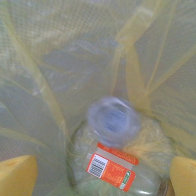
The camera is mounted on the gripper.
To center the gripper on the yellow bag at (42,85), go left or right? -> left
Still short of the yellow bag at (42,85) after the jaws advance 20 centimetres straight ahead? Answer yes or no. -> no
